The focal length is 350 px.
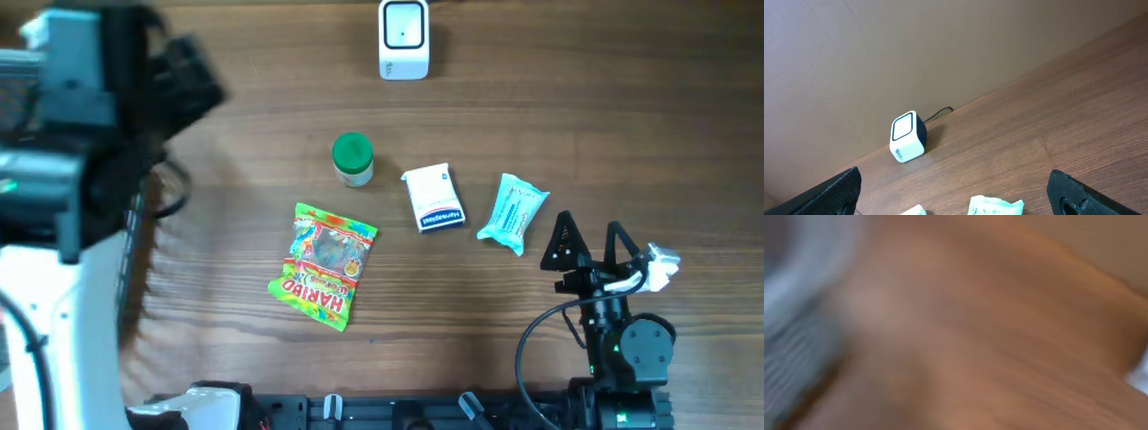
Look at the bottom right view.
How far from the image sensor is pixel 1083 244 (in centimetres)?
59.9

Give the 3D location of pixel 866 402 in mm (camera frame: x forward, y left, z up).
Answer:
(489, 122, -111)

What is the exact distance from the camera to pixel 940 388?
50.9 cm

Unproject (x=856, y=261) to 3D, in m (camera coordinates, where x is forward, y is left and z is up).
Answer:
(0.573, 0.156, 0.095)

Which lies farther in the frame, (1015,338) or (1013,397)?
(1015,338)

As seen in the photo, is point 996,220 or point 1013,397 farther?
point 996,220

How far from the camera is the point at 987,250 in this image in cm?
61.3

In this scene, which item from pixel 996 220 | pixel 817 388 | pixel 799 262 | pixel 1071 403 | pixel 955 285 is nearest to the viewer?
pixel 799 262

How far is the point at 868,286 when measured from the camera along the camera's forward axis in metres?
0.559

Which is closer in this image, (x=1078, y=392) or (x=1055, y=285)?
(x=1078, y=392)

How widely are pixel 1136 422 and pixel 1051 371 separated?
0.162 metres

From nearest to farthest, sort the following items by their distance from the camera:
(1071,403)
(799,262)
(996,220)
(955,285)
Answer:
(799,262) < (1071,403) < (955,285) < (996,220)

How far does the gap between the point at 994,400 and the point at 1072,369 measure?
0.465ft

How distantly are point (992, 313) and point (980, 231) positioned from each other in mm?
158

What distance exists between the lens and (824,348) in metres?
0.436

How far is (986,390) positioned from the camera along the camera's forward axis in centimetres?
51.5

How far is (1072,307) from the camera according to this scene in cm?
59.0

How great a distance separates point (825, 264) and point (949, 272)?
35.9 centimetres

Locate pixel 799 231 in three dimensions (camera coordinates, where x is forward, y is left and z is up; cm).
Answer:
(25.4, 10.6, 6.2)

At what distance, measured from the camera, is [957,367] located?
524 mm

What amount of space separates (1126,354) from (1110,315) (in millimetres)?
74

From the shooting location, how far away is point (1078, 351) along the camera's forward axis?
22.01 inches

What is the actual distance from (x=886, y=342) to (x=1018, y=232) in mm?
311
